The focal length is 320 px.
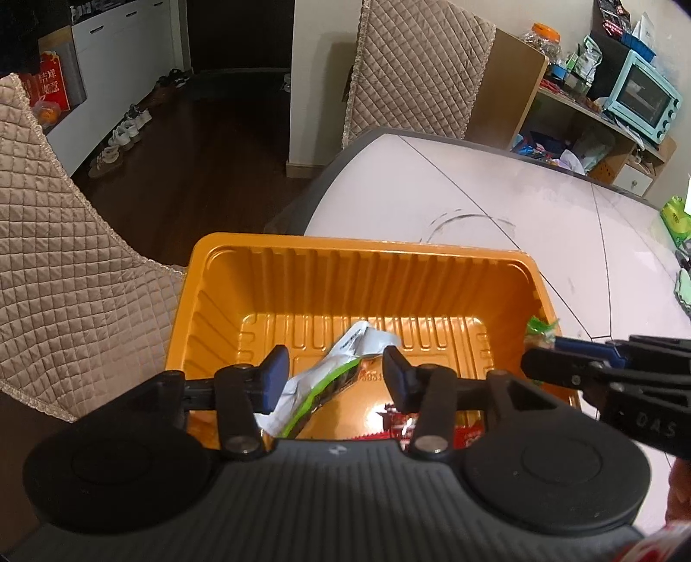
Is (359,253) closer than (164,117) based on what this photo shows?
Yes

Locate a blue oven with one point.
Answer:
[644, 100]

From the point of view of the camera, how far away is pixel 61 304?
466 millimetres

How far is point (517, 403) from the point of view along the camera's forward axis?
2.97 inches

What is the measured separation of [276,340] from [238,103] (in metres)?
2.226

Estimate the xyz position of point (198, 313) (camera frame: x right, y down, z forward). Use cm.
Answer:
(-8.7, 2.5, 18.9)

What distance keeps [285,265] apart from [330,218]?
123mm

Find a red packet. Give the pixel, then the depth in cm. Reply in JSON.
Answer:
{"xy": [389, 428], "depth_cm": 20.6}

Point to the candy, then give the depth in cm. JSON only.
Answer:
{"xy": [540, 331], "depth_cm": 16.2}

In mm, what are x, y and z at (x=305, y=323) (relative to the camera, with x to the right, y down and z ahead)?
(-25, 41, 259)

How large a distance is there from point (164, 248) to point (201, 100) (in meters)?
1.467

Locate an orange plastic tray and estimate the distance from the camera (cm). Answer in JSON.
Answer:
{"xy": [302, 277], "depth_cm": 23.8}

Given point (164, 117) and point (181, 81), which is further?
point (181, 81)

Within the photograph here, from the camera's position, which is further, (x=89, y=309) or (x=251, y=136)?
(x=251, y=136)

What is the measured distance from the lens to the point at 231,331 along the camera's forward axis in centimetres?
23.3

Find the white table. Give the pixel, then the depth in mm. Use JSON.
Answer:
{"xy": [497, 208], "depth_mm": 384}

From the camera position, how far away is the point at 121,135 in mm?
1514

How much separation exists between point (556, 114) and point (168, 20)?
2.803 m

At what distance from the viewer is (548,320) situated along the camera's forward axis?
0.207 m

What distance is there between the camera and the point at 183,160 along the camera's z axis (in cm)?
154.6

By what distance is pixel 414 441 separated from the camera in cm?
6.1

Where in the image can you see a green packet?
(676,221)

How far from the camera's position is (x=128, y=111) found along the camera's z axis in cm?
165.2
